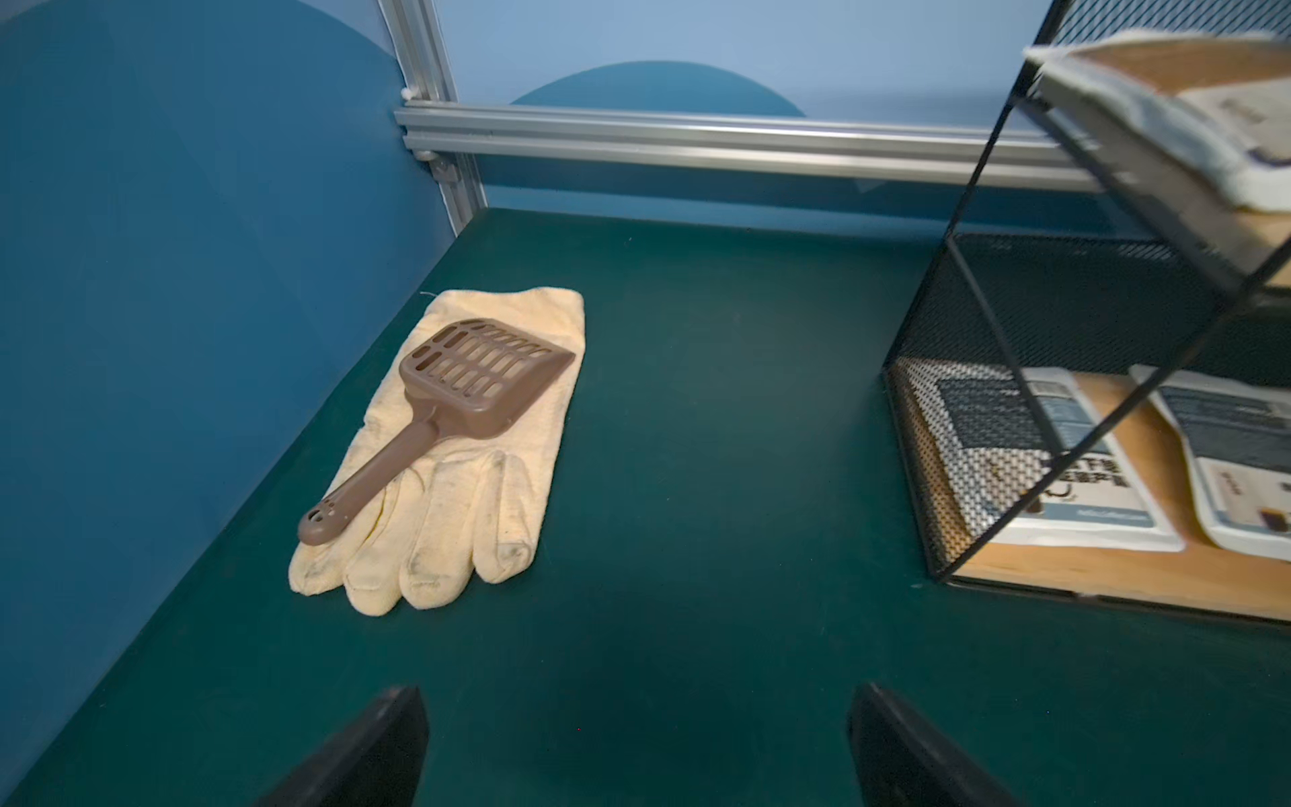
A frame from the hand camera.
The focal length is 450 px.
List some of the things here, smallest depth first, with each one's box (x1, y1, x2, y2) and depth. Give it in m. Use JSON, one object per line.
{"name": "white pouch", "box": [904, 360, 1185, 551], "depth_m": 0.243}
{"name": "cream fabric glove", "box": [288, 288, 584, 616], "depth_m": 0.256}
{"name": "brown litter scoop", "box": [298, 319, 574, 545], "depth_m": 0.287}
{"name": "aluminum profile rail", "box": [395, 99, 1097, 192], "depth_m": 0.375}

